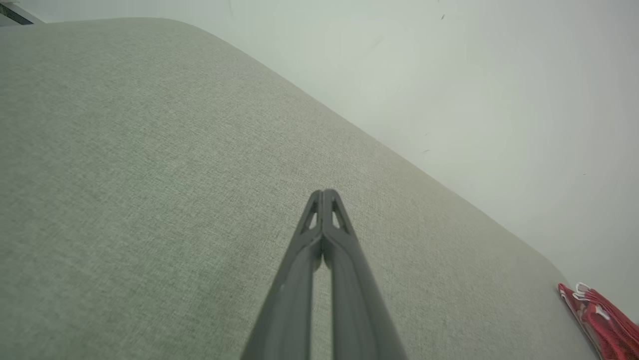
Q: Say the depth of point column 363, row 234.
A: 0.240 m
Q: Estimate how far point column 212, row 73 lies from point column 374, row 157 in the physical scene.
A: 0.254 m
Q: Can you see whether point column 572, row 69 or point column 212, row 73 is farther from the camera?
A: point column 572, row 69
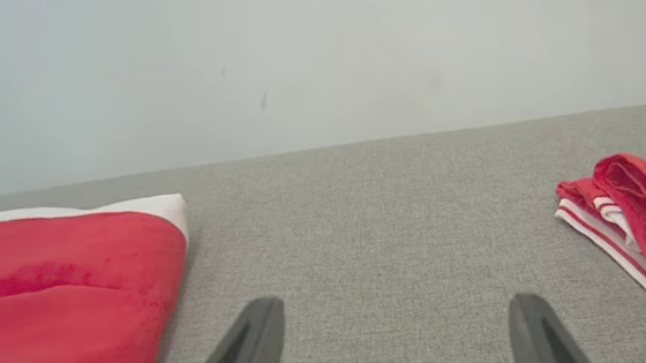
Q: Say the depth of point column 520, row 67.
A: 0.593 m
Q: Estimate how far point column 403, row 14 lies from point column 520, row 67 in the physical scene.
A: 0.131 m
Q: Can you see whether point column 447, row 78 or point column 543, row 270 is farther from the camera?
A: point column 447, row 78
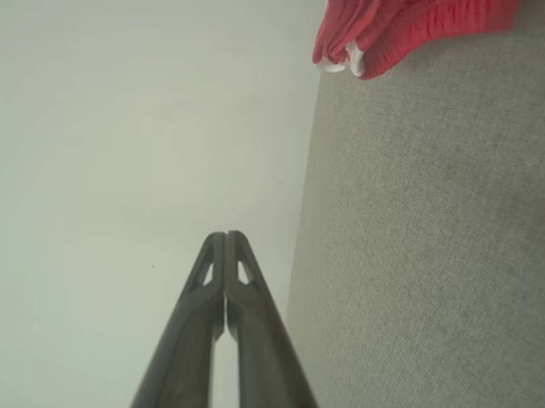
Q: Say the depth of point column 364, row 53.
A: 0.216 m
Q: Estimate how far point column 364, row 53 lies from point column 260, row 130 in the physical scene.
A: 0.368 m
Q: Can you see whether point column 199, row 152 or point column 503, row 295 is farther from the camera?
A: point column 199, row 152
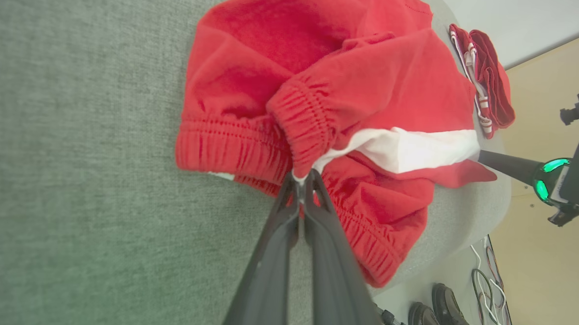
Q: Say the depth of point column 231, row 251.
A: 0.110 m
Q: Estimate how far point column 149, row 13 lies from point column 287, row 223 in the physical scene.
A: 0.106 m
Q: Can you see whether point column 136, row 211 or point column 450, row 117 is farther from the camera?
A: point column 450, row 117
